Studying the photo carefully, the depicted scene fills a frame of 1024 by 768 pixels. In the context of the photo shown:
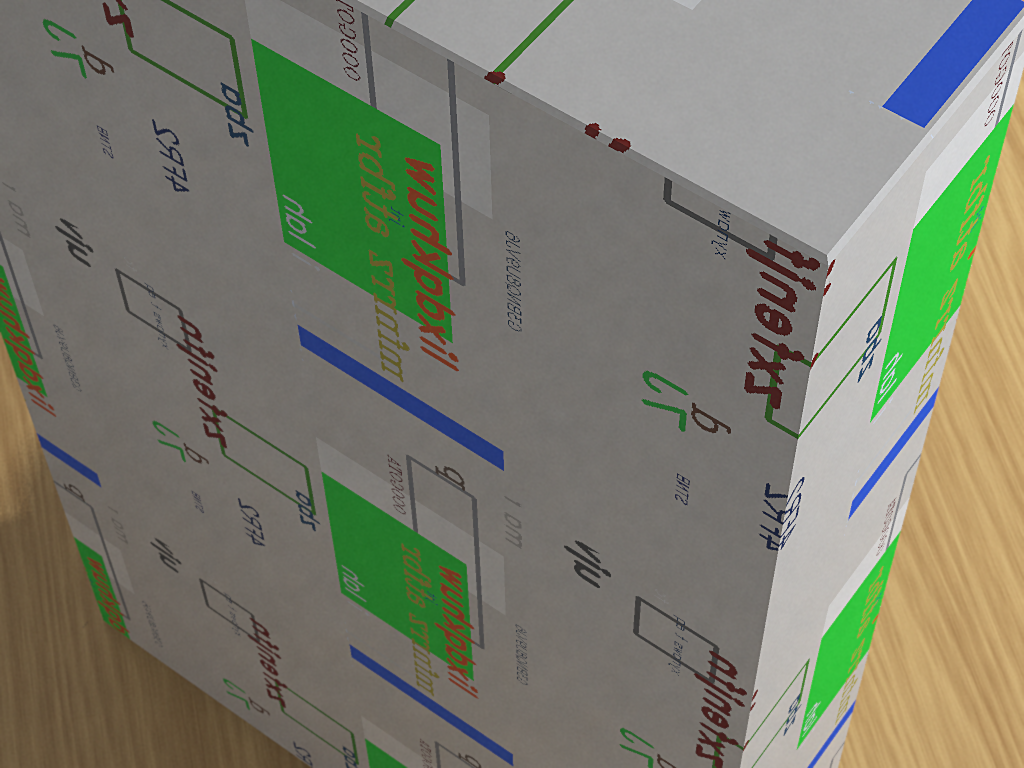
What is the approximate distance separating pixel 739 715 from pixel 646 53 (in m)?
0.14

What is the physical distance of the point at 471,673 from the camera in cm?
44.1

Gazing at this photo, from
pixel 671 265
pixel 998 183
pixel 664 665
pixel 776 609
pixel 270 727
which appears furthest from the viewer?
pixel 998 183

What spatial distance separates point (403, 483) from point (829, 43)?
13.9cm

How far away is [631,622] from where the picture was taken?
0.38 metres

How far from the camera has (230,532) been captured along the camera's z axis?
472 mm

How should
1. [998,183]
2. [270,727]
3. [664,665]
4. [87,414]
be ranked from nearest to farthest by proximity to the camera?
[664,665] < [87,414] < [270,727] < [998,183]

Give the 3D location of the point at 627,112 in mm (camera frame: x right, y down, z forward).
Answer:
(15, -35, 282)

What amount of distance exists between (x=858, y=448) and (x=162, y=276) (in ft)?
0.45

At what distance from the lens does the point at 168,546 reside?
50.5 cm

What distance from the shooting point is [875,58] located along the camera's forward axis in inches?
11.27

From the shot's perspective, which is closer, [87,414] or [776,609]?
[776,609]

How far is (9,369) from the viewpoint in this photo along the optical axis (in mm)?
632

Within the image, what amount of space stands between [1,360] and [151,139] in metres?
0.29

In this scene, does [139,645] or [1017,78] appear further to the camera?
[139,645]

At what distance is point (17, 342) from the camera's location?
471 mm

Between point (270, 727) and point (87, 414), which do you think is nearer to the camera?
point (87, 414)

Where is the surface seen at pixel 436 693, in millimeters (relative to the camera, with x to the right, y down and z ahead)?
(-16, 66, 462)

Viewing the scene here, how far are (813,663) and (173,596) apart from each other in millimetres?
190

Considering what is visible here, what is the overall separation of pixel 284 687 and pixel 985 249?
26.1 cm

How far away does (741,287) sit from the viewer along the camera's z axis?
28.3 cm

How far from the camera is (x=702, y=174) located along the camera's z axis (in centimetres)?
27.5

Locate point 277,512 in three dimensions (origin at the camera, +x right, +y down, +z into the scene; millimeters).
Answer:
(-48, 26, 446)
